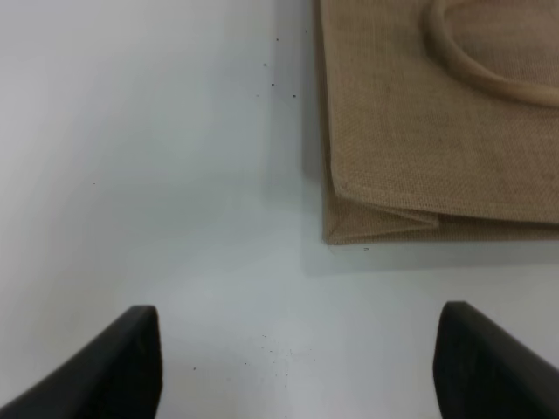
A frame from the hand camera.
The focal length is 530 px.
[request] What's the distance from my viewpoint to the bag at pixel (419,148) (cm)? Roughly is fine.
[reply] 38cm
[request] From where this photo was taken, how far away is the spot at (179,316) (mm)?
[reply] 361mm
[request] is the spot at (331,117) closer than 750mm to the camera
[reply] yes
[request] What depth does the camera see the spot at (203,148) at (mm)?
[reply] 439mm
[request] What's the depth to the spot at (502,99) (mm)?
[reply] 427mm
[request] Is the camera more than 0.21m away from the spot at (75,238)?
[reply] yes
